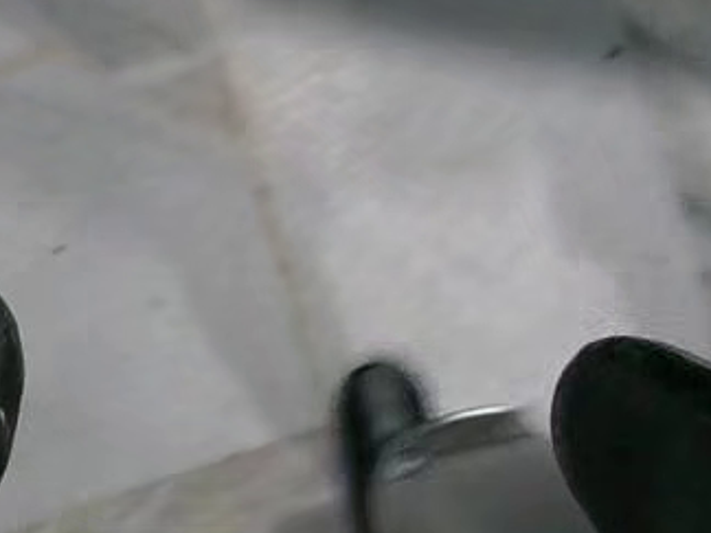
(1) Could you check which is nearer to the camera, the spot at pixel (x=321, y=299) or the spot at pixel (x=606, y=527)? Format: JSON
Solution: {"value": "spot at pixel (x=606, y=527)"}
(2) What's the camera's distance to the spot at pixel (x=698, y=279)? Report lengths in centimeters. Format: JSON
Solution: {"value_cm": 69.2}
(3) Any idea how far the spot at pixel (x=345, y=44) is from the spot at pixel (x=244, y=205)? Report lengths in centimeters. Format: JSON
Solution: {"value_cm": 13.5}
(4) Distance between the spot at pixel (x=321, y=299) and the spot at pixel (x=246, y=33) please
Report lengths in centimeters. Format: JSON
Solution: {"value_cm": 19.6}
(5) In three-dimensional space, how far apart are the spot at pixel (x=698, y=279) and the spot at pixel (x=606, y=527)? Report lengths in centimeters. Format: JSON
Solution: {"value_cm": 63.2}
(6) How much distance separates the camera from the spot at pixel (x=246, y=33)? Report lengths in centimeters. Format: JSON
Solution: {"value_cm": 63.9}
